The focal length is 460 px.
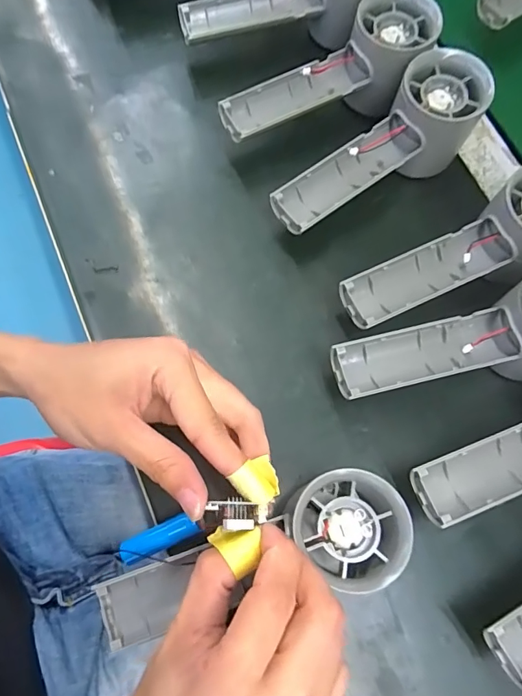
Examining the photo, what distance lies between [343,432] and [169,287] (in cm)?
15.2

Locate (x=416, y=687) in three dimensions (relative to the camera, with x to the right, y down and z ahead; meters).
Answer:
(0.085, 0.188, 0.240)

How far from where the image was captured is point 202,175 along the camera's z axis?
1.154 feet

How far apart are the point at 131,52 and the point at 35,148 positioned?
122mm

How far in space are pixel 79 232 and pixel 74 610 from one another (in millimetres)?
306

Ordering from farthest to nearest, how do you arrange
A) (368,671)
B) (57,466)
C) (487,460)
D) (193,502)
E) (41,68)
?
(57,466) > (41,68) > (487,460) > (368,671) > (193,502)

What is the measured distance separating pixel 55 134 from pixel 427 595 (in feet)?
1.32

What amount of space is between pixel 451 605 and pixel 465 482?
7.1 centimetres

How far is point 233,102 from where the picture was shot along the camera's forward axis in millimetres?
339

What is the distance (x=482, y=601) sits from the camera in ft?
0.85

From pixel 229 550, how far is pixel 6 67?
15.59 inches

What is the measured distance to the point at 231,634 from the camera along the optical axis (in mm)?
165

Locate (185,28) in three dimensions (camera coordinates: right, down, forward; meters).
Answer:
(-0.060, -0.244, 0.375)

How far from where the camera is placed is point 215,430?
0.692 ft

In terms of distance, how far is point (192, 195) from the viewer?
1.124ft

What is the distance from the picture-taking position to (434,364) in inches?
11.41

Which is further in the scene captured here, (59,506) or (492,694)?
(59,506)

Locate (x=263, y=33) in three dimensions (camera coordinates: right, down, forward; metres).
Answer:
(0.000, -0.239, 0.379)

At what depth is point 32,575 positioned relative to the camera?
367 mm

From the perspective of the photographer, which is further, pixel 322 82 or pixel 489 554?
pixel 322 82

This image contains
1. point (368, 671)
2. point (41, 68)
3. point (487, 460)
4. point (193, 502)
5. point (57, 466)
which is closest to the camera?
point (193, 502)

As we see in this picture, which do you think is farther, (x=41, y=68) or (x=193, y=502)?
(x=41, y=68)

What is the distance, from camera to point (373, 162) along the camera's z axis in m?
0.34
